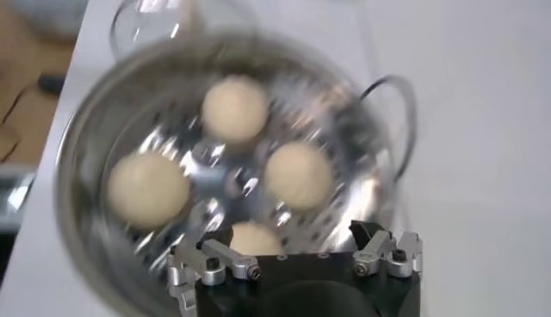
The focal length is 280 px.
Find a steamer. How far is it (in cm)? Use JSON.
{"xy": [86, 146], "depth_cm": 25.7}
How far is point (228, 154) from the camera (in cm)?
31.8
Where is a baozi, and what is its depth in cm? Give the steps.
Pixel: (234, 108)
Opposite edges: (204, 96), (265, 121)
Span in the image = sqrt((265 - 204)^2 + (121 - 96)^2) = 66 px
Actual span ≈ 7.1 cm
Depth = focal length * actual span / span in the image = 280 * 7.1 / 66 = 30.1 cm
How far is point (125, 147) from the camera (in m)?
0.30
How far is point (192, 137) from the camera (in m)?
0.32
